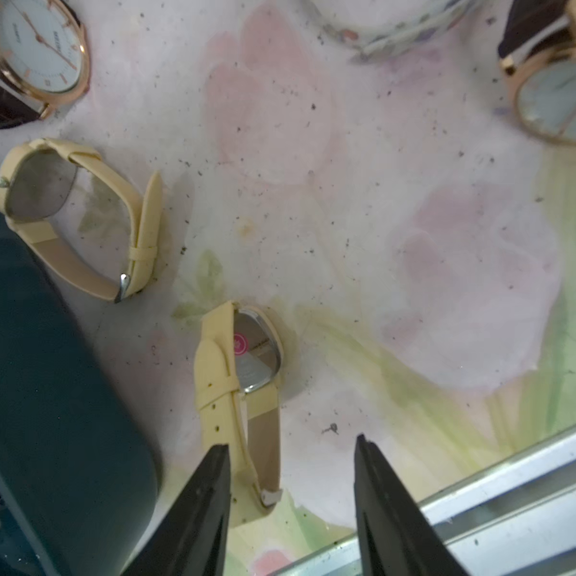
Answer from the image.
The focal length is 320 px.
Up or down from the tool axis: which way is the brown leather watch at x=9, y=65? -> Shift up.
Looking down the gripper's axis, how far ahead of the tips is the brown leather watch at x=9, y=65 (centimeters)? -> About 8.1 centimeters, forward only.
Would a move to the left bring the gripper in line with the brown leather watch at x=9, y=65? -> yes
